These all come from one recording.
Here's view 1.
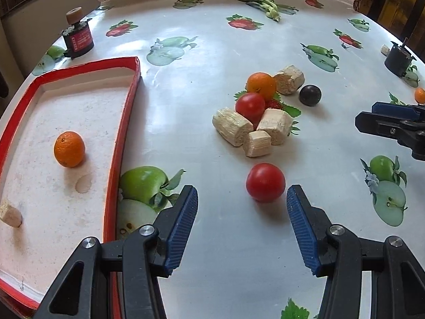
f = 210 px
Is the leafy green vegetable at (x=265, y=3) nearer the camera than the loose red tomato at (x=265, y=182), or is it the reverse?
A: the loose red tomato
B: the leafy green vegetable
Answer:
A: the loose red tomato
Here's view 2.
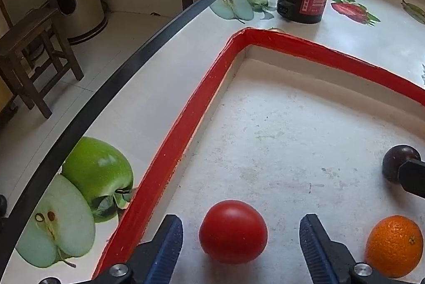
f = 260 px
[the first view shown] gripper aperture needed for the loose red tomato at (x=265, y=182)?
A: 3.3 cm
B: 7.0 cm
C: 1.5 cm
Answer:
A: 3.3 cm
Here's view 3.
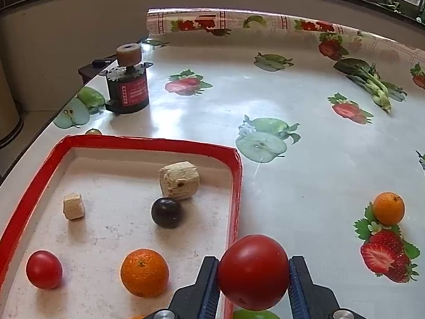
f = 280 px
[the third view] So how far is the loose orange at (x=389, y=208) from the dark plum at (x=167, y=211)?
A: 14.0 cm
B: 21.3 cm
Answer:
B: 21.3 cm
